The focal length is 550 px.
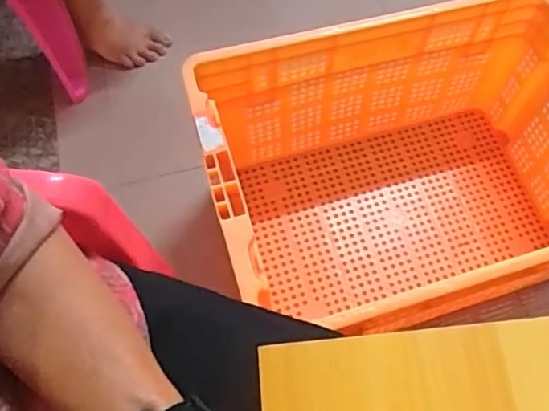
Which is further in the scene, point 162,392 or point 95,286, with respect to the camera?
point 95,286

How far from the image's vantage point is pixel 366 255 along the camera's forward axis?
3.085 ft

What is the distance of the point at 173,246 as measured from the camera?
0.984 metres

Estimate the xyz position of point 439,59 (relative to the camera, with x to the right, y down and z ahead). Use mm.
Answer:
(273, -242, 870)

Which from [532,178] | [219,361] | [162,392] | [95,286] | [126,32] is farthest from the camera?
[126,32]

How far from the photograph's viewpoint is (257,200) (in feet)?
3.226

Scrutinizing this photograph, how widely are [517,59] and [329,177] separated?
387 millimetres

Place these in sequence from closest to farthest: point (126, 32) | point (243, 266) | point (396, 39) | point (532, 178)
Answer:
point (243, 266)
point (396, 39)
point (532, 178)
point (126, 32)

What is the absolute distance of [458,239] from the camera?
3.112 feet

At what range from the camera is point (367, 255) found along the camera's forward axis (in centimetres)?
94.0

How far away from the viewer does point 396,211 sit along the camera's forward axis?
96.6 cm

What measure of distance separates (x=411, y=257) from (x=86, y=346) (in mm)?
691

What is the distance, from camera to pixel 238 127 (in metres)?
0.893

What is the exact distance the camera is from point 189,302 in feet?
1.665

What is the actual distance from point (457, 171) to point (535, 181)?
0.452 feet

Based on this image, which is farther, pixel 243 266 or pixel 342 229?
pixel 342 229

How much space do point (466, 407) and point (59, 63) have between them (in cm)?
96.5

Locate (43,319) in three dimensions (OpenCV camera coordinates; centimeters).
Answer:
(-13.4, 6.6, 34.2)

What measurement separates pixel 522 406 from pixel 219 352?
0.760ft

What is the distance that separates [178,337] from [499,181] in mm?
741

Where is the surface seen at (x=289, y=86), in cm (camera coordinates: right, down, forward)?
(2.6, -18.5, 83.5)

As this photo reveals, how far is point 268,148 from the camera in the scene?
97.4 centimetres

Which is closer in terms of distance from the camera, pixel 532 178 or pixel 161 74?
pixel 532 178
